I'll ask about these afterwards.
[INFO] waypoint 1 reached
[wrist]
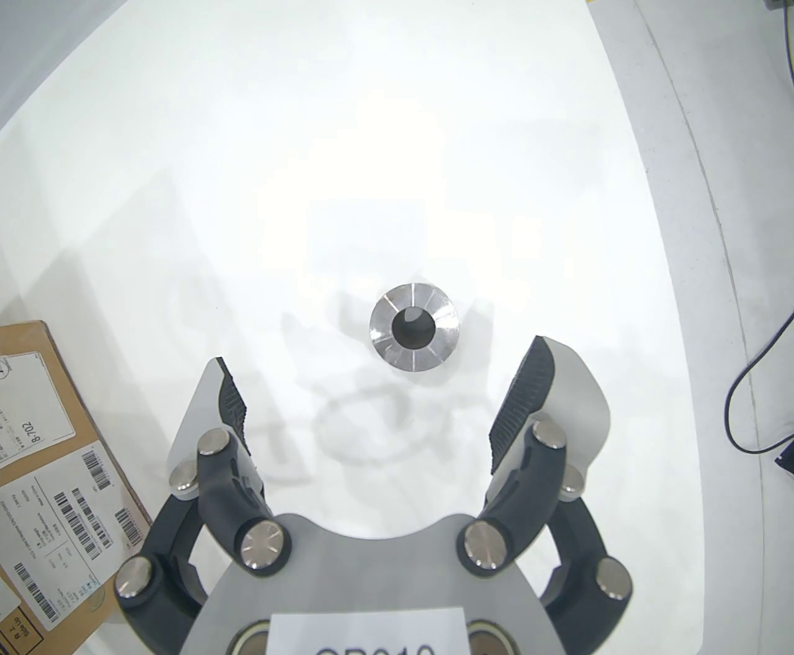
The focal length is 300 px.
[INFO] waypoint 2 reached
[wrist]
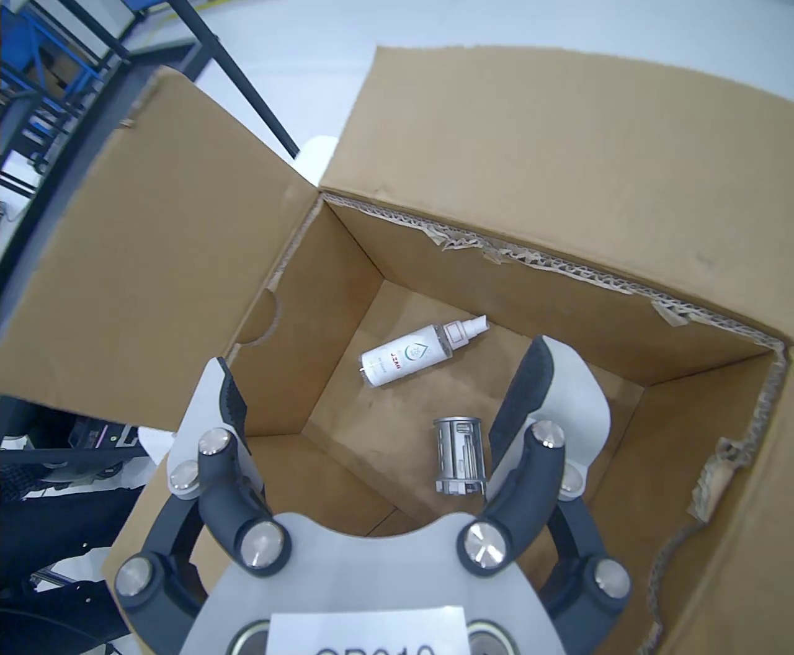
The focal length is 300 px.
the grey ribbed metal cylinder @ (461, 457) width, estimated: 3.8 centimeters
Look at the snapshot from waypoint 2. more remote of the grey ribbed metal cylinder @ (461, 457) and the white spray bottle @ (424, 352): the white spray bottle
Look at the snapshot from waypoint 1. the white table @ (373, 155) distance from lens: 16.0 centimeters
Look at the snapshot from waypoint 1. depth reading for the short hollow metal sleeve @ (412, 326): 12.8 centimeters
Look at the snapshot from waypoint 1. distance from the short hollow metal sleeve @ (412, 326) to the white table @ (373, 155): 10.0 centimeters
